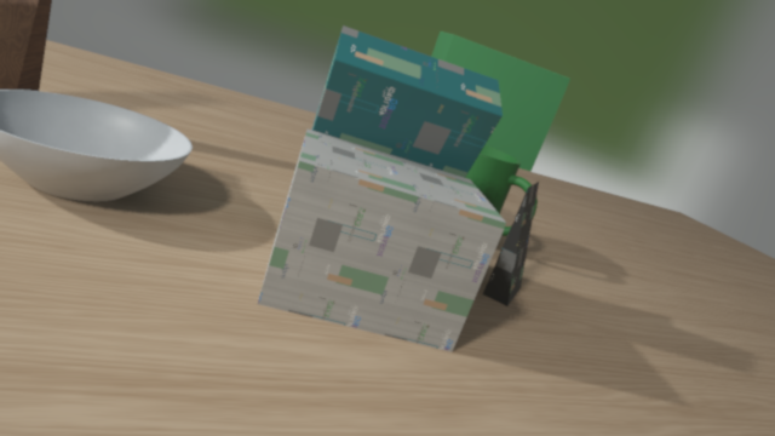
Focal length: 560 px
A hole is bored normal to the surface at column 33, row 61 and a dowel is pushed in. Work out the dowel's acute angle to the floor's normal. approximately 90 degrees
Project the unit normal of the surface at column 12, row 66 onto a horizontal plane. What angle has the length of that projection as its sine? approximately 77 degrees
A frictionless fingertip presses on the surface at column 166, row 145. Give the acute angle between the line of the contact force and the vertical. approximately 57 degrees
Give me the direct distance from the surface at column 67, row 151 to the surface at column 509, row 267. approximately 31.1 centimetres
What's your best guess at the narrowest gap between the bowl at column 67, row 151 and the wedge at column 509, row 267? approximately 24.2 centimetres
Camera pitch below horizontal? approximately 17 degrees
